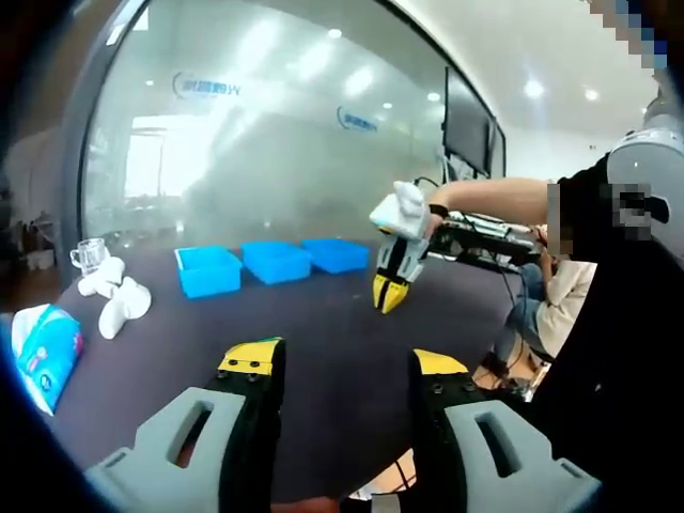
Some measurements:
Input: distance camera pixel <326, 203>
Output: ~89.6 centimeters
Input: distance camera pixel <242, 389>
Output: ~6.6 centimeters
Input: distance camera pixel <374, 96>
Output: ~92.1 centimeters
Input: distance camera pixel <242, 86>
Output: ~54.6 centimeters
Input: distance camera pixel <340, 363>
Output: ~23.0 centimeters
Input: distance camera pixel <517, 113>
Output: ~204.2 centimeters
